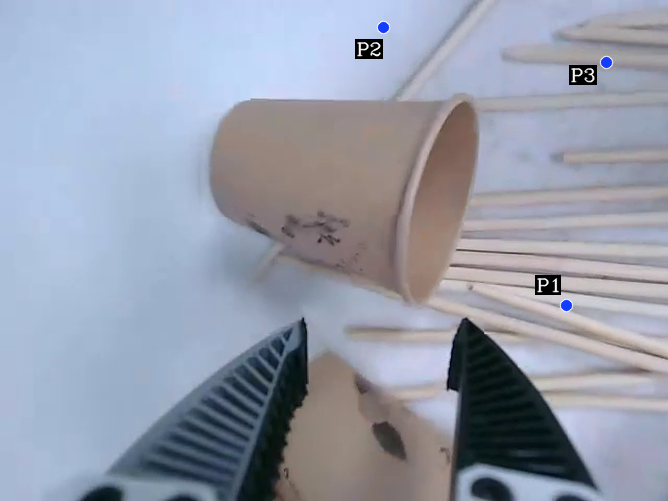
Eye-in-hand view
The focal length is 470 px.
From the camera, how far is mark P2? About 8.4 inches from the camera.
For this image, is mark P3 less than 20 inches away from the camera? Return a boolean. true
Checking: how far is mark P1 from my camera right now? 7.4 inches or so.
